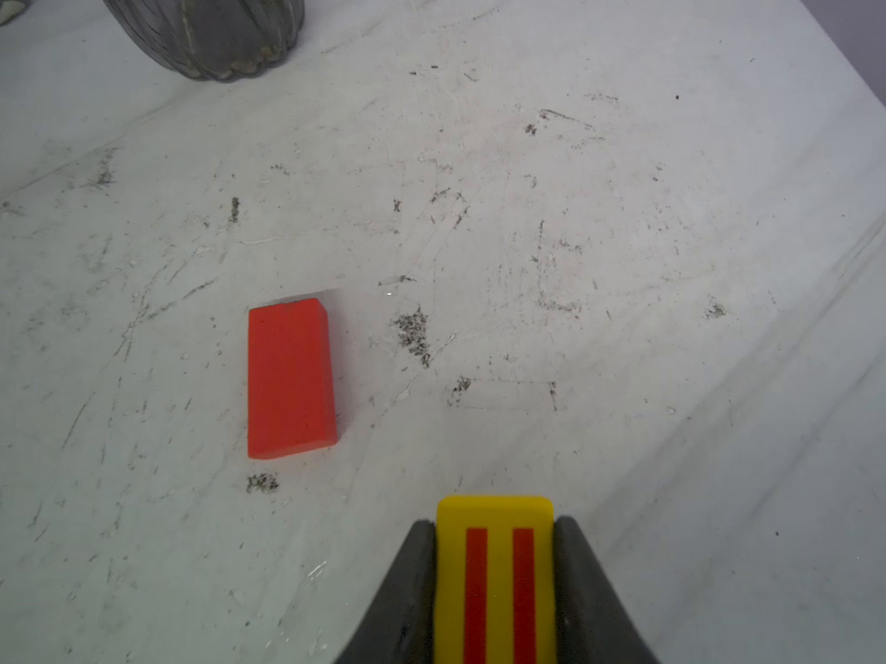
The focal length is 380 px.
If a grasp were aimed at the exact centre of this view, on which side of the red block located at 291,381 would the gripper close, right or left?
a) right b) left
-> a
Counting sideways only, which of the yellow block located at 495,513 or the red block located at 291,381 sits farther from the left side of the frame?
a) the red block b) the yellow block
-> b
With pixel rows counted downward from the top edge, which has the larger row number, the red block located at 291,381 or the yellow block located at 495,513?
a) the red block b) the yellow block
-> b
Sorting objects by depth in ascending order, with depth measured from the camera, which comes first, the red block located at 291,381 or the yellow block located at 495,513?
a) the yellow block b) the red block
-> a
